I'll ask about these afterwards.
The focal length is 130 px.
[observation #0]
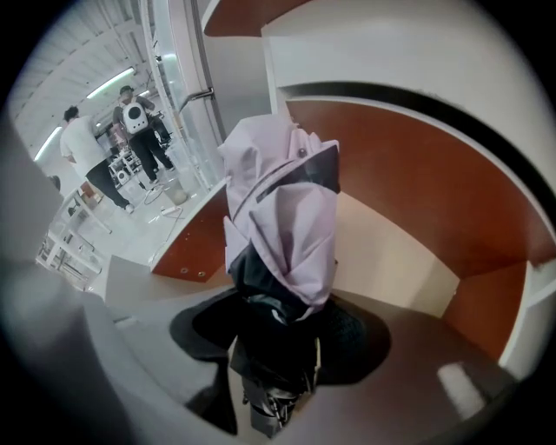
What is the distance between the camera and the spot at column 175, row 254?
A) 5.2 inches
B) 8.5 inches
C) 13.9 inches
A)
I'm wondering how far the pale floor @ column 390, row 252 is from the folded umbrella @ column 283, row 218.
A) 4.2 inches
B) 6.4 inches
B)
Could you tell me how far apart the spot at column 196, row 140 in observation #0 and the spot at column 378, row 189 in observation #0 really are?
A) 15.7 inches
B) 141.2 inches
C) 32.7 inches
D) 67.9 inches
A)
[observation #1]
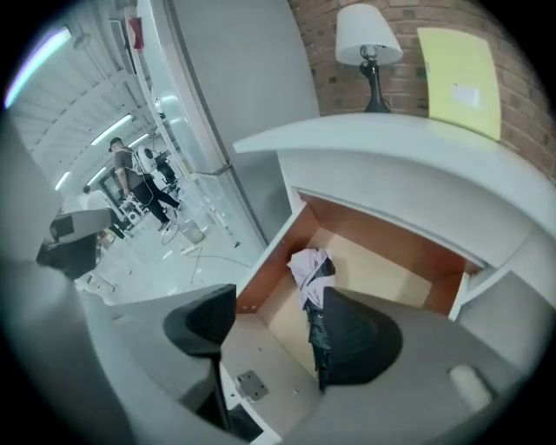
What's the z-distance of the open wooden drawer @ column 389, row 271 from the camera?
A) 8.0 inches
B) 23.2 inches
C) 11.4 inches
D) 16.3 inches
A)
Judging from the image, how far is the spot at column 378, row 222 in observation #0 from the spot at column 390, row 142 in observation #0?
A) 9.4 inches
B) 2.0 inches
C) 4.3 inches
C)
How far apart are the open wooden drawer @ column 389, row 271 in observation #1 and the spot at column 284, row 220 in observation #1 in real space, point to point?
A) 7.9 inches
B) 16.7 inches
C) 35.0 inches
B)
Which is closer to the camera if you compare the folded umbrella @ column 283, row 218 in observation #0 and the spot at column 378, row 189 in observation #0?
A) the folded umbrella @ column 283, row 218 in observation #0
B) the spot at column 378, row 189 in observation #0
A)
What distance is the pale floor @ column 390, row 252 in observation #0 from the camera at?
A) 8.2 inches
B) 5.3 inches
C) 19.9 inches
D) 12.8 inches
B)
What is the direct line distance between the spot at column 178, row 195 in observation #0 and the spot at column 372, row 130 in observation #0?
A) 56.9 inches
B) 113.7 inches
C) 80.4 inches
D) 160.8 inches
A)
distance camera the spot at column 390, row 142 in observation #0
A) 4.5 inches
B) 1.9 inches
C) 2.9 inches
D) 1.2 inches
C)
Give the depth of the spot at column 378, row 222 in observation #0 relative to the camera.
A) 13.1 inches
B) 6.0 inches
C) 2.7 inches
B)
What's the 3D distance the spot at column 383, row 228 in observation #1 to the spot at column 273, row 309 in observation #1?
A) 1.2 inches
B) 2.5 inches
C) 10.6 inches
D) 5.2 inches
C)
